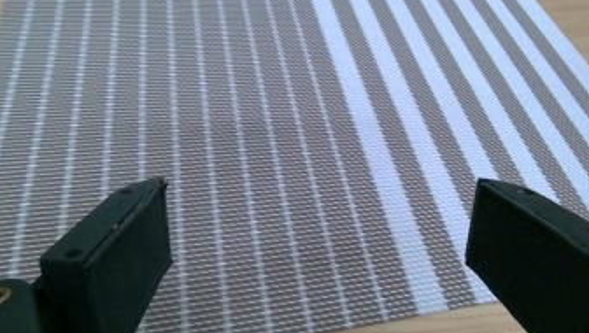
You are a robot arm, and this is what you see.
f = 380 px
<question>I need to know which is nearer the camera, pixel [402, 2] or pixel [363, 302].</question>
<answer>pixel [363, 302]</answer>
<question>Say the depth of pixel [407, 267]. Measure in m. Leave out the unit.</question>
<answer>0.136</answer>
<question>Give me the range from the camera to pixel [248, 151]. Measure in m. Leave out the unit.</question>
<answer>0.153</answer>
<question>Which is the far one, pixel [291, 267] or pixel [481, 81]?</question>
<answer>pixel [481, 81]</answer>
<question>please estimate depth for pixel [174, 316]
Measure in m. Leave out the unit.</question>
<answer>0.116</answer>
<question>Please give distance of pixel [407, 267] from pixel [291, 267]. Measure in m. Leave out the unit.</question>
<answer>0.042</answer>
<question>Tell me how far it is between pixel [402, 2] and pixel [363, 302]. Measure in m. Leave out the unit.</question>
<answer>0.175</answer>
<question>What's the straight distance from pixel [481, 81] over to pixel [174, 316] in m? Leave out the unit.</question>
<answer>0.180</answer>
